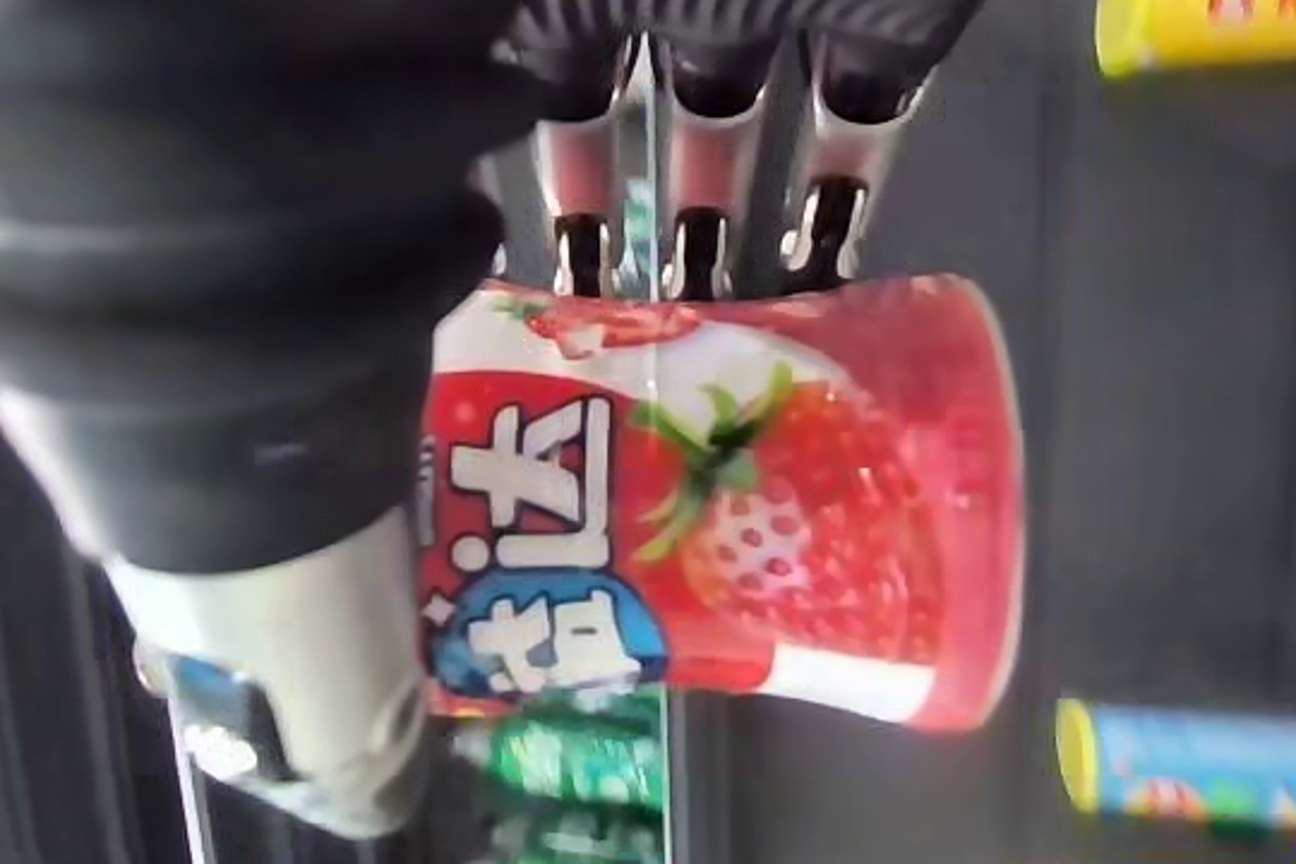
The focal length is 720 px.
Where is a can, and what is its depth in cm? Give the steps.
Pixel: (1141, 762)
Endpoints: (1208, 819), (1217, 714)
Size in the image = √((1217 − 1208)² + (819 − 714)²) = 105 px
Actual size ≈ 6.2 cm
Distance = focal length × actual size / size in the image = 720 × 6.2 / 105 = 42.5 cm
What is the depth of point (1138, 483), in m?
0.563
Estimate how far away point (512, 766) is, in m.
0.616
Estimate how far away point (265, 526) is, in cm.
6.2
